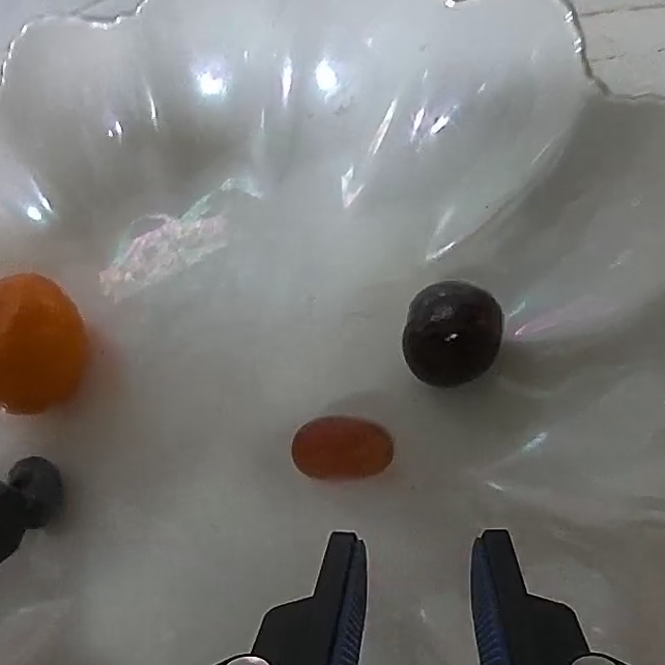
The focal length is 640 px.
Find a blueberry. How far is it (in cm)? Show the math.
Pixel: (452, 328)
Opposite edges: (439, 386), (466, 282)
Size in pixels = √((466 − 439)² + (386 − 282)²) = 107 px
Actual size ≈ 2.9 cm
Depth = focal length × actual size ÷ size in pixels = 640 × 2.9 ÷ 107 = 17.3 cm
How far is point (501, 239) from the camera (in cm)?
18.3
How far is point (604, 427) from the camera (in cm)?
15.2
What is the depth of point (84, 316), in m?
0.202
